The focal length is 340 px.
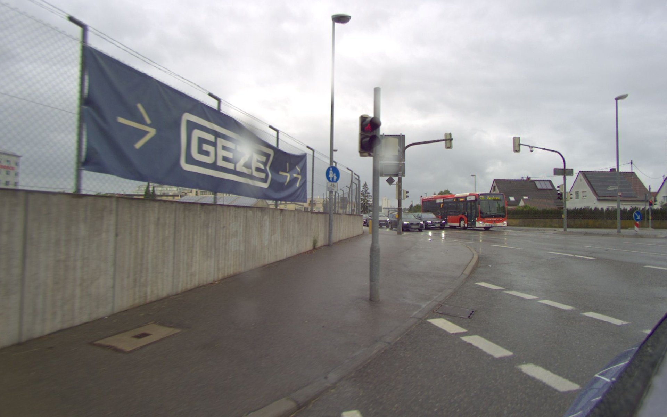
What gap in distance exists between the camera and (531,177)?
79501 millimetres

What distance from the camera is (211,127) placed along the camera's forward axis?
631 cm

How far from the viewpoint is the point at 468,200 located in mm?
29025

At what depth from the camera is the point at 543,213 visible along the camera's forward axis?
43.2 m

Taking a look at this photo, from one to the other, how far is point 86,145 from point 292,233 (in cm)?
576

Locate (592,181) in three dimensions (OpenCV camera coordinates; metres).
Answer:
(43.40, -3.61, 56.86)

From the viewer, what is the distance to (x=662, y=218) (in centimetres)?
3500

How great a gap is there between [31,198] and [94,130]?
1.12 m

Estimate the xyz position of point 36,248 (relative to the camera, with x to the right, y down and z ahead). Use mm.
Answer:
(-2970, 433, 3500)

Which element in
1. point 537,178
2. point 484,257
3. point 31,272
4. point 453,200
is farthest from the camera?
point 537,178

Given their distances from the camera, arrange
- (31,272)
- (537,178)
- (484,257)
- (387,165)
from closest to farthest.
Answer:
(31,272), (484,257), (387,165), (537,178)

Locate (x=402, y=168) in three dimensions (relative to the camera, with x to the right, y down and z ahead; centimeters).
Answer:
(466, -221, 2196)

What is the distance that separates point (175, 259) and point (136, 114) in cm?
211

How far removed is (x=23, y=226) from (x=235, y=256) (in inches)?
146

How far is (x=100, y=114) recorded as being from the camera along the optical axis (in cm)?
426

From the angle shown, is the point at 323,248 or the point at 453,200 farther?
the point at 453,200

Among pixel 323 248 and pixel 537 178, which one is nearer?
pixel 323 248

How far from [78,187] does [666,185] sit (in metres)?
99.1

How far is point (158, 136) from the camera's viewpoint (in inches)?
204

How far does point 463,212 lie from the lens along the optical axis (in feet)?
98.4

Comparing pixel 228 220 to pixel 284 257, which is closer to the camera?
pixel 228 220

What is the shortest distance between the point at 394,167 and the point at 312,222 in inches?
503

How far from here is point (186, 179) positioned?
5.68m
